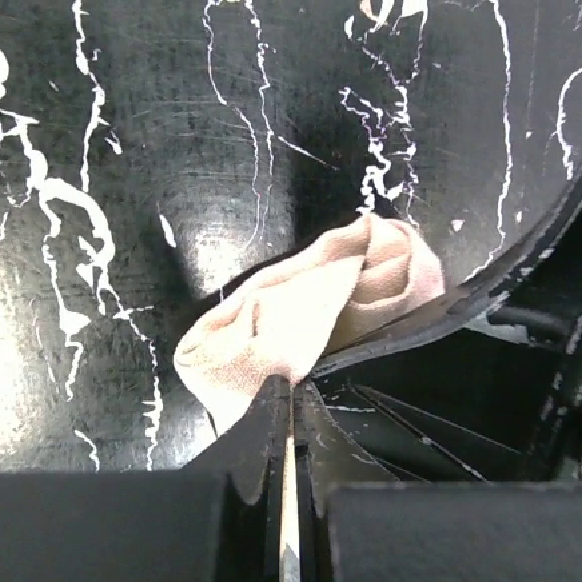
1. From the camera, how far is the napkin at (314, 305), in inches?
5.9in
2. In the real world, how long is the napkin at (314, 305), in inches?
3.4in
